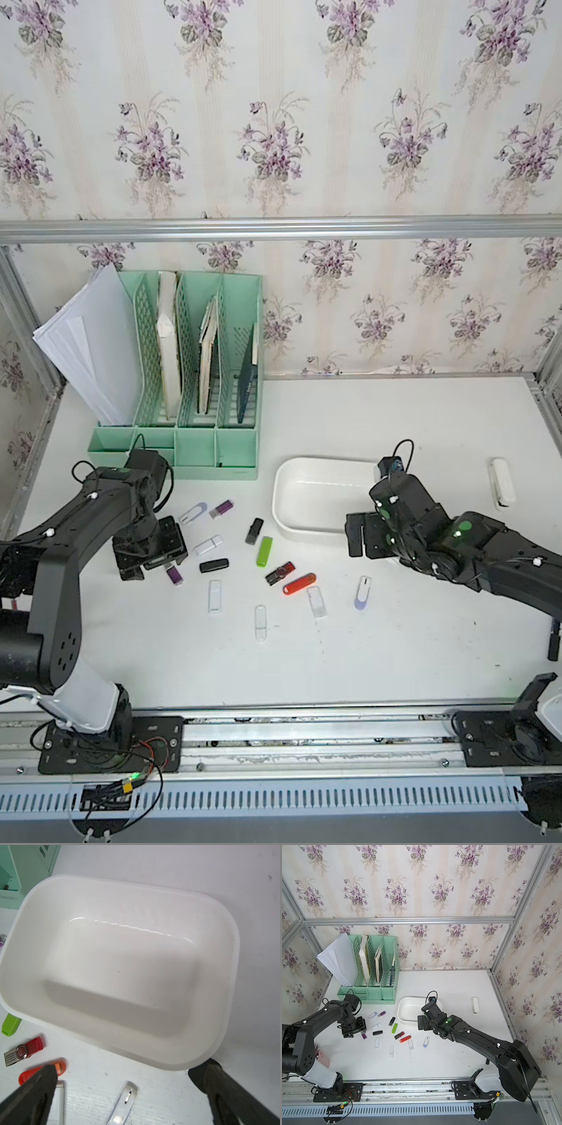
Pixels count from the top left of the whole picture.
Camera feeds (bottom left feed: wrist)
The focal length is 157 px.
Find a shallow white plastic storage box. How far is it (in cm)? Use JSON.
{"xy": [18, 961], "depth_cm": 19.8}
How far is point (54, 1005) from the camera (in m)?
0.22
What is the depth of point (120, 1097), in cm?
19.0
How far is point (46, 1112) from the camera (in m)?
0.09
